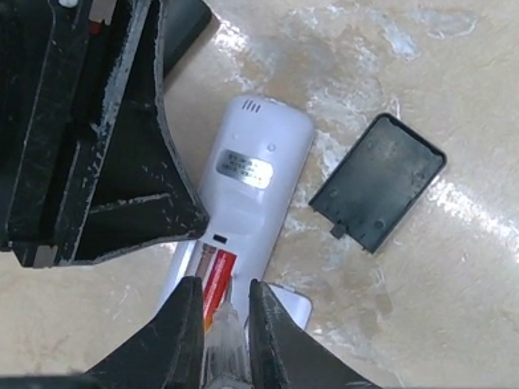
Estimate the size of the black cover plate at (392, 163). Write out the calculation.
Actual size ≈ 5.9 cm
Opposite edges: (335, 235), (415, 134)
Size in pixels = √((415 - 335)² + (235 - 134)²) = 129 px
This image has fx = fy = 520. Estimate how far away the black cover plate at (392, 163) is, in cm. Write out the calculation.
Distance = focal length × actual size / size in pixels = 520 × 5.9 / 129 = 23.8 cm
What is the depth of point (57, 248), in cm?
17.5
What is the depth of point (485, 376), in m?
0.236
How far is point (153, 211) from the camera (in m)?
0.214
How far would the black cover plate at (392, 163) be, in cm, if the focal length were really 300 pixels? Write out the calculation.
Distance = focal length × actual size / size in pixels = 300 × 5.9 / 129 = 13.7 cm
